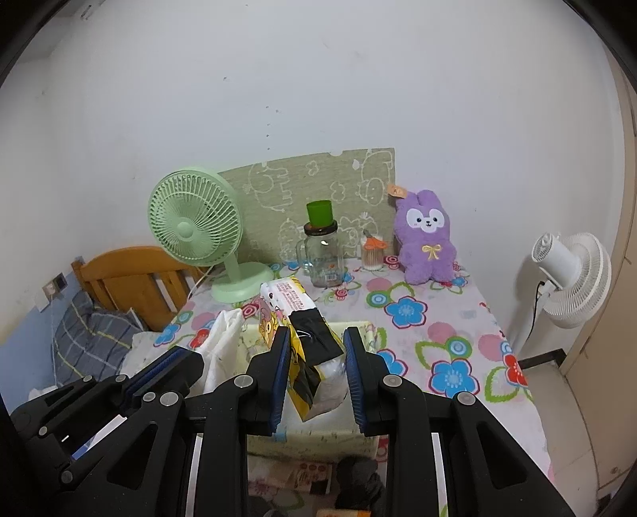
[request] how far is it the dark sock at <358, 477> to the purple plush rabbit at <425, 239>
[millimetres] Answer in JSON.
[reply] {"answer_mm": 455}
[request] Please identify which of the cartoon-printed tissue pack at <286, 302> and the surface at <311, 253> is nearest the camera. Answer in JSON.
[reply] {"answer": "cartoon-printed tissue pack at <286, 302>"}
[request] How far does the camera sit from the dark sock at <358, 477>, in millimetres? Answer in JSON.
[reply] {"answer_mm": 171}
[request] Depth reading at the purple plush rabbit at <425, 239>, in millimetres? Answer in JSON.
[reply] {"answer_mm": 485}
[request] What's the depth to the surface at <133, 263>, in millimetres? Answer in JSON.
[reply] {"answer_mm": 737}
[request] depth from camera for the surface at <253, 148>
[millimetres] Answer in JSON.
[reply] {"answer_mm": 546}
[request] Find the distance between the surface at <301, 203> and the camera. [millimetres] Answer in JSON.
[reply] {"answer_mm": 608}
